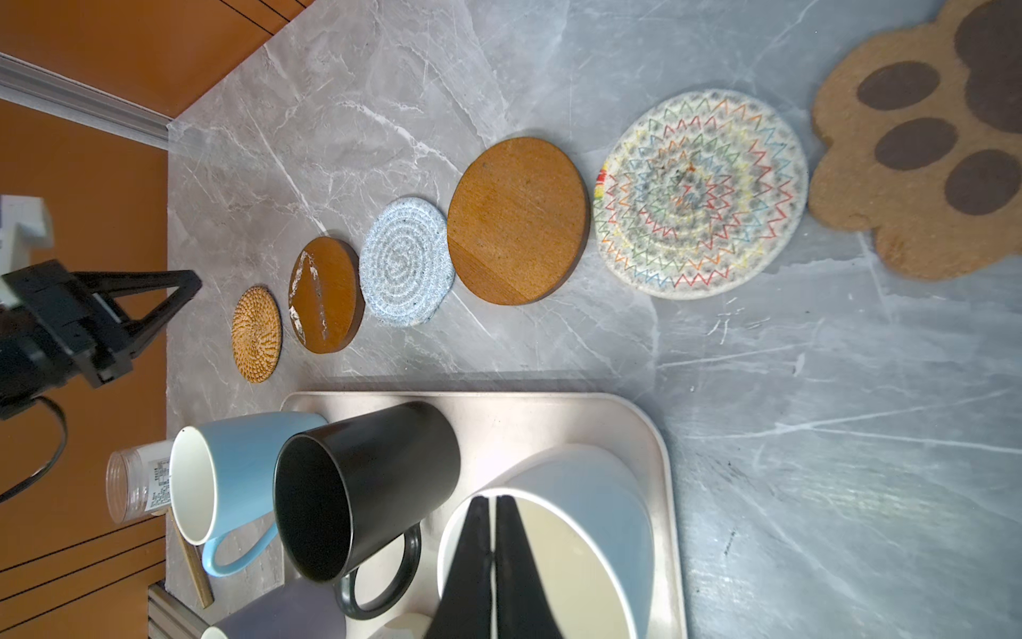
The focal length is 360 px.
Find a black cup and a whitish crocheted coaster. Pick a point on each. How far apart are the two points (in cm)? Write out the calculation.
Black cup: at (367, 471), depth ≈ 20.9 cm
Whitish crocheted coaster: at (406, 271), depth ≈ 30.4 cm
Difference across the image ≈ 11.8 cm
Depth difference = 30.4 - 20.9 = 9.5 cm
Straight-line distance = √(difference across the image² + depth difference²) = √(11.8² + 9.5²) = 15.1 cm
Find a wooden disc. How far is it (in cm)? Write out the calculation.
Position in the image: (519, 214)
Edge pixels: (518, 138), (518, 304)
Span in the image = 304 - 138 = 166 px
Actual span ≈ 10.7 cm
Depth = focal length × actual span / span in the image = 360 × 10.7 / 166 = 23.2 cm
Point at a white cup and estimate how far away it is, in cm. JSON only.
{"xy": [573, 480], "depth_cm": 15.0}
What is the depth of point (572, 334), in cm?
23.5
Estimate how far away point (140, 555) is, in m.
0.589
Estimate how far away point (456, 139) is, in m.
0.289
